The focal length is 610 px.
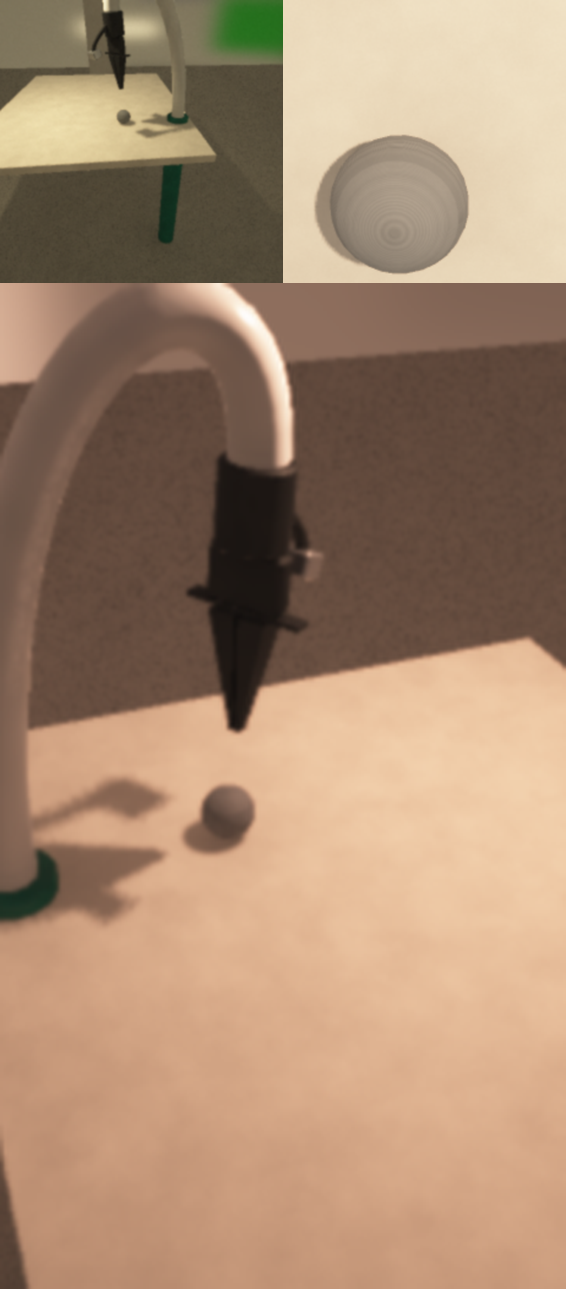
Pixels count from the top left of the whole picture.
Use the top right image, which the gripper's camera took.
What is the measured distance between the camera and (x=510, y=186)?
275 mm

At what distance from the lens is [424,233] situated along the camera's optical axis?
22.3 centimetres

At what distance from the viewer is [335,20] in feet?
0.842

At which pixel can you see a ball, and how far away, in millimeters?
(400,204), 220 millimeters

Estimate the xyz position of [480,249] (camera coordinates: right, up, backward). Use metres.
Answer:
(0.027, -0.051, -0.284)

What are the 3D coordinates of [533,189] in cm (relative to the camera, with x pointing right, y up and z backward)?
(4.9, -2.2, -27.5)

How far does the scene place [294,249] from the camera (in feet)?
0.939

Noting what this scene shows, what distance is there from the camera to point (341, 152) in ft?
0.893

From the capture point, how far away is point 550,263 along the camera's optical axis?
0.935 feet

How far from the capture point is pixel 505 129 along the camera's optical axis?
267 millimetres

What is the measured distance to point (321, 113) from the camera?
0.268 m
